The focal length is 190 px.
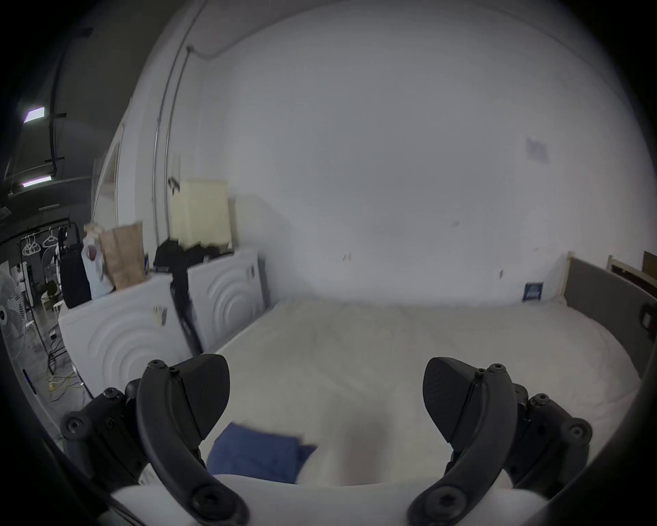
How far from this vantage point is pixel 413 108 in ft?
2.70

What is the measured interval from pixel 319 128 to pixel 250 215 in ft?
2.61

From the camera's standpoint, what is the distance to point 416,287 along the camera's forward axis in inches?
42.82

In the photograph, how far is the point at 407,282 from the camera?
1.10 meters

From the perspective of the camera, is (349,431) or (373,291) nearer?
(349,431)

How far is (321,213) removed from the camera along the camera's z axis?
118.4 centimetres

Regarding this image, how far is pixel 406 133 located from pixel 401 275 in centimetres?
83.3

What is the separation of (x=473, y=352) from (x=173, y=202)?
1.81m

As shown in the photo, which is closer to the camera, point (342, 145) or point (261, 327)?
point (261, 327)

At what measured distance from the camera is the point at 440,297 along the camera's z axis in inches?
41.21

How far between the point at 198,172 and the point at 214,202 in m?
0.76

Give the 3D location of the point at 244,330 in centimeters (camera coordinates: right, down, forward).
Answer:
(-41.1, 32.1, 85.6)

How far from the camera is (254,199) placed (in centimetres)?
133.1

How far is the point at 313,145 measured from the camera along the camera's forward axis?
108.4 centimetres

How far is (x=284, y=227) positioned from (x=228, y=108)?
4.182 ft

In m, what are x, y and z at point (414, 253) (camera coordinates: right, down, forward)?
(0.488, -0.060, 1.051)

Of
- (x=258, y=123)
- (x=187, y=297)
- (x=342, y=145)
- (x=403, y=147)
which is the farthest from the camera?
(x=258, y=123)

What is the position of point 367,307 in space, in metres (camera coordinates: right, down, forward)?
(0.215, 0.239, 1.064)

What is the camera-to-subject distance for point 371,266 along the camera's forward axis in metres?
1.16

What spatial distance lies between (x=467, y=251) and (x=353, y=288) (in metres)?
0.74

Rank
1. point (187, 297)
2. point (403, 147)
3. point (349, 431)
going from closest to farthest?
point (349, 431), point (187, 297), point (403, 147)

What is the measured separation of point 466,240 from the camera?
0.93m

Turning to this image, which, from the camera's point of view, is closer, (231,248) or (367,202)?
(367,202)
